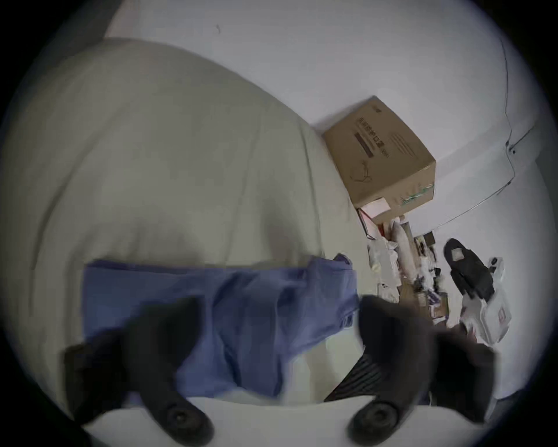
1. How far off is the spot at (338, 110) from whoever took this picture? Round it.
87cm.
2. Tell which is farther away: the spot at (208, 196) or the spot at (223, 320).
The spot at (208, 196).
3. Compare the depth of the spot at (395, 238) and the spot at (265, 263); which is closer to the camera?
The spot at (265, 263).
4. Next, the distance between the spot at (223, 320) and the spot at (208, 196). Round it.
17cm.
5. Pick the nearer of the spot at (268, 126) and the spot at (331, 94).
The spot at (268, 126).
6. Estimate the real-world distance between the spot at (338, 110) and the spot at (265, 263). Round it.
110cm.
